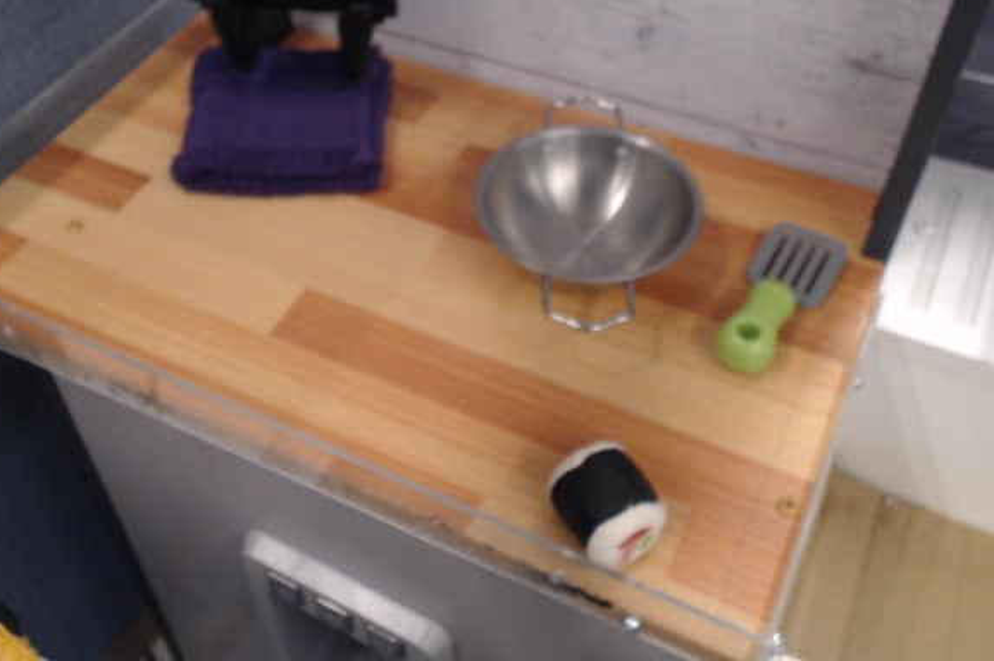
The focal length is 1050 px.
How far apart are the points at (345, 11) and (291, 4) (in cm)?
2.9
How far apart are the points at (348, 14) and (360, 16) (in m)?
0.006
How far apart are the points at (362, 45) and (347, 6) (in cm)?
2.2
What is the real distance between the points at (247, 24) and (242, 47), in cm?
1.2
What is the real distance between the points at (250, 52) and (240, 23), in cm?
2.7
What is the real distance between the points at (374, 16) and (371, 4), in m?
0.01
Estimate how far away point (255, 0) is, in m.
0.51
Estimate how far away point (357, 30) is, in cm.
50.3
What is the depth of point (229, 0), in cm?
49.9
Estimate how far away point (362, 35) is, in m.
0.51
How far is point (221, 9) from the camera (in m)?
0.50
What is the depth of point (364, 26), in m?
0.50
